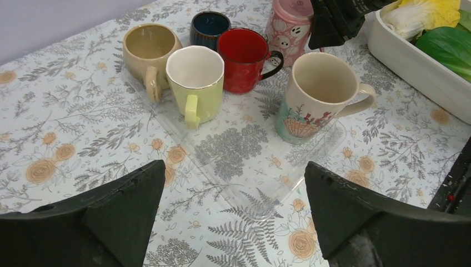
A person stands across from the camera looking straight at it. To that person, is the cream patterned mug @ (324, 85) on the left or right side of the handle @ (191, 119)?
Left.
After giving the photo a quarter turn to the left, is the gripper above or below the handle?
Above.
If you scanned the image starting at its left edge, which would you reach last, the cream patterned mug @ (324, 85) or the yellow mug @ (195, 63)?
The cream patterned mug.
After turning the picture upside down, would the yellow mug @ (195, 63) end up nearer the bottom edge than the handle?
Yes.
